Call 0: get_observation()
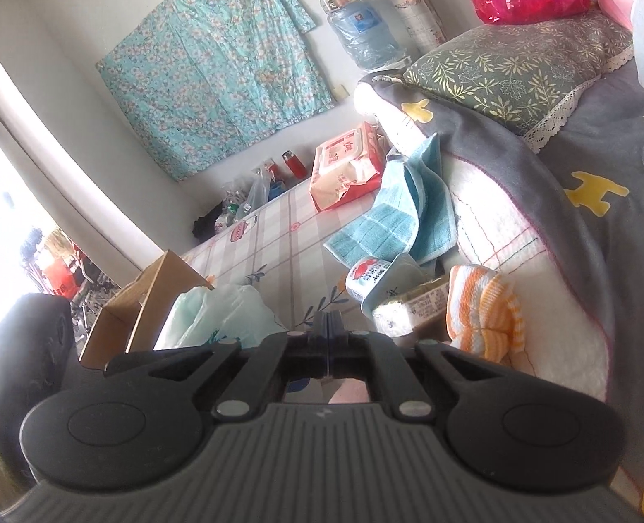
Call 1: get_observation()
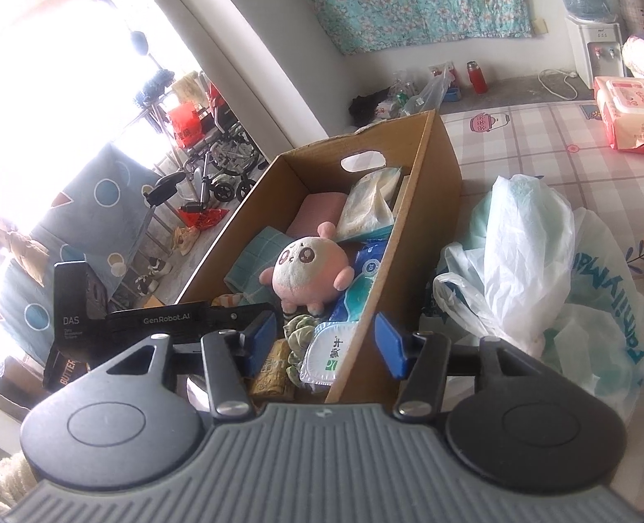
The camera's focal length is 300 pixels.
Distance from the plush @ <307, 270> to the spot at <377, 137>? 222 mm
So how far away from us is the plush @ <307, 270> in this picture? 340 mm
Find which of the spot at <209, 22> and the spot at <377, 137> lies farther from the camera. the spot at <209, 22>
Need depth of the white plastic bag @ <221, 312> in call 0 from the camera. 324 mm
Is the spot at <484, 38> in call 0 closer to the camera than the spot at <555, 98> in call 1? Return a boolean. true
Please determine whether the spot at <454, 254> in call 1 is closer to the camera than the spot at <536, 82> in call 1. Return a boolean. true
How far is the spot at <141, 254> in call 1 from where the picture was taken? 2299 mm
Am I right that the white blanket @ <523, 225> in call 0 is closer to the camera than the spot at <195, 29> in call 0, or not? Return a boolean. true
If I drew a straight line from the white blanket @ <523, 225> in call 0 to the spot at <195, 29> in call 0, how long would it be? 2181 mm
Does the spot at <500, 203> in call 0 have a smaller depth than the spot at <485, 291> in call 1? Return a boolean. false
